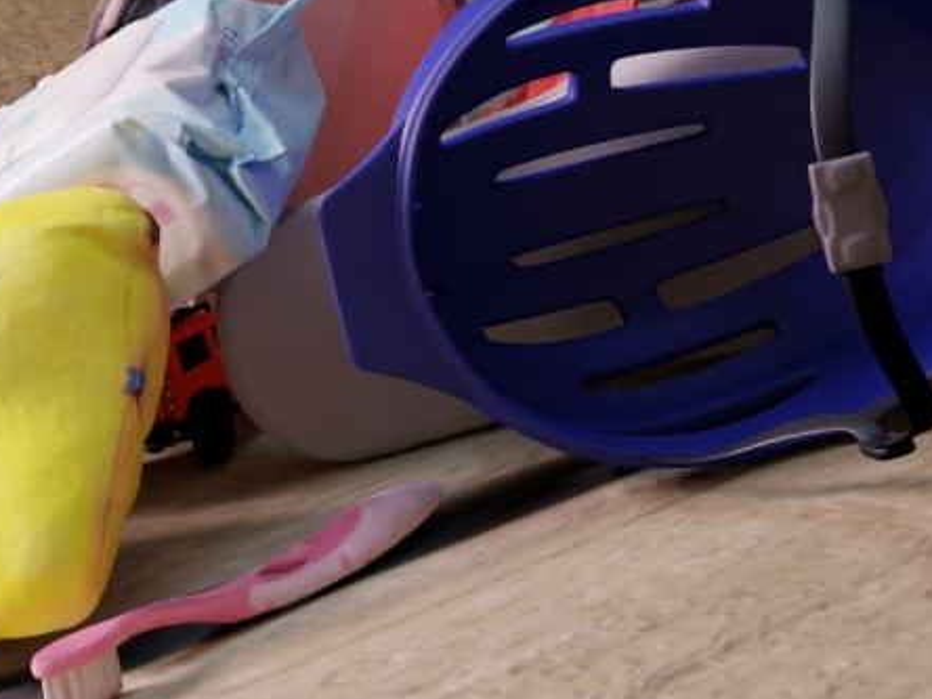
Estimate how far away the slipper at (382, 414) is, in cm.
64.1
